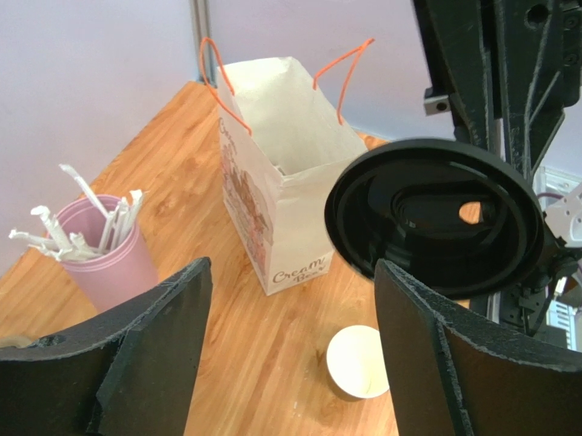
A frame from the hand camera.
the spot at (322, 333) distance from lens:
0.593 m
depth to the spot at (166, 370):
0.096 m
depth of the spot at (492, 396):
0.060 m
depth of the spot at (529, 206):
0.148 m
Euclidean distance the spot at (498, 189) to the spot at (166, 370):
0.129 m
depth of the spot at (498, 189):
0.147 m
